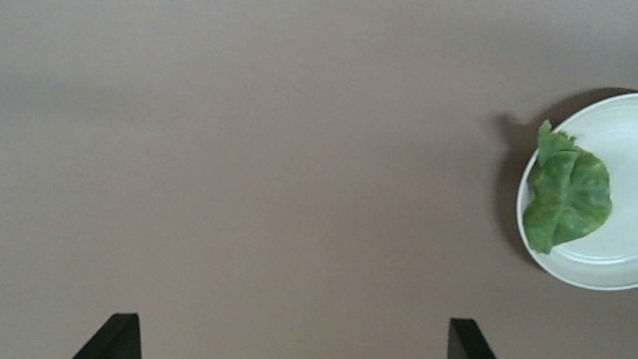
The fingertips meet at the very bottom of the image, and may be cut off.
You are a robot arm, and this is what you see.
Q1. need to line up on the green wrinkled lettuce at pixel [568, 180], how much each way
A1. The offset is 226mm to the right and 5mm up.

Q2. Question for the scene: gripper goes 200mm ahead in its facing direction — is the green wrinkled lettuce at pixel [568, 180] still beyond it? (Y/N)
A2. Y.

